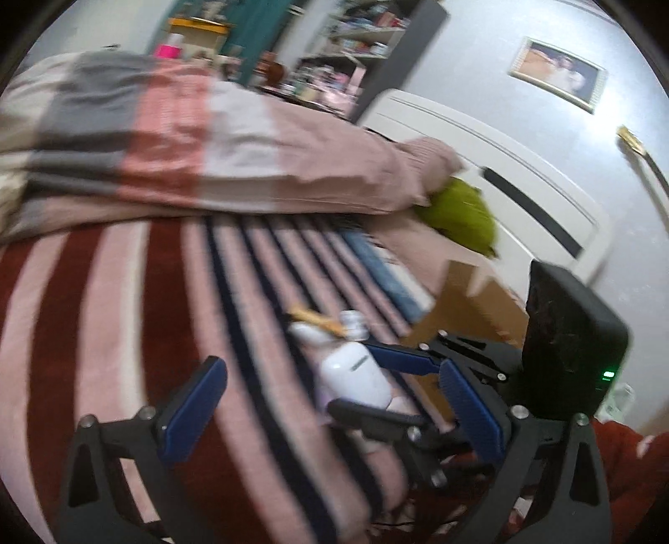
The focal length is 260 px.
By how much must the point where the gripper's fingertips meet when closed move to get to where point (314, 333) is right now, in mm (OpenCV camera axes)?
(-25, 33, 209)

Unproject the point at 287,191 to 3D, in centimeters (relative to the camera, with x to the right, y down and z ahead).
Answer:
(-9.6, -19.4, 51.6)

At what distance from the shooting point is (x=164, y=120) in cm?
32.0

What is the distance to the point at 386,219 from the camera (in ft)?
2.46

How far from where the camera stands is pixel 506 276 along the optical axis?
2.650ft

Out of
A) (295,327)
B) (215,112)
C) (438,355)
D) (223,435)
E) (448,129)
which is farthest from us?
(448,129)

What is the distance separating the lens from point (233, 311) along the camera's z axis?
32.1 centimetres

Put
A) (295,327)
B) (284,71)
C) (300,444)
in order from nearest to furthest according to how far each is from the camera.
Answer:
1. (300,444)
2. (295,327)
3. (284,71)

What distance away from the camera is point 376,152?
2.090ft

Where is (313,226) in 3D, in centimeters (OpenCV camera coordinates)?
(-4.9, -14.3, 63.6)

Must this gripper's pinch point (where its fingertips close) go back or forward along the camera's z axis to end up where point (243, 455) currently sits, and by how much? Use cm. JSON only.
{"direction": "forward", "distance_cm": 5.7}

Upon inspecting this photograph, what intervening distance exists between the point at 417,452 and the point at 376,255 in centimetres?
58.8

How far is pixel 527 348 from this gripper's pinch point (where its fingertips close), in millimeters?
132

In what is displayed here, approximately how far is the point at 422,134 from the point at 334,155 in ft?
2.71

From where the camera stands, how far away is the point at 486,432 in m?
0.06

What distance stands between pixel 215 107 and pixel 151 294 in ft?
1.31

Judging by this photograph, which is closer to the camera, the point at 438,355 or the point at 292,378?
the point at 438,355

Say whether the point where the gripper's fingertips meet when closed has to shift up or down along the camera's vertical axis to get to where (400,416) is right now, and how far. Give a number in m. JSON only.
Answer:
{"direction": "down", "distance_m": 0.036}

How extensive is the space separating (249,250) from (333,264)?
0.18m

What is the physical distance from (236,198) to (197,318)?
0.895 feet

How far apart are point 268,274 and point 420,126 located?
47.24 inches

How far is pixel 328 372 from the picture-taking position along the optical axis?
0.473ft

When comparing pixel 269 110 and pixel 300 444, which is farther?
pixel 269 110

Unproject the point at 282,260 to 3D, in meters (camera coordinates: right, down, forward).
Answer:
(-0.093, -0.041, 0.463)

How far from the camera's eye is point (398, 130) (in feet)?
3.95

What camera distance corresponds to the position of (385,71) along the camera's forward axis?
46.87 inches

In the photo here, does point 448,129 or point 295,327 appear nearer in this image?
point 295,327
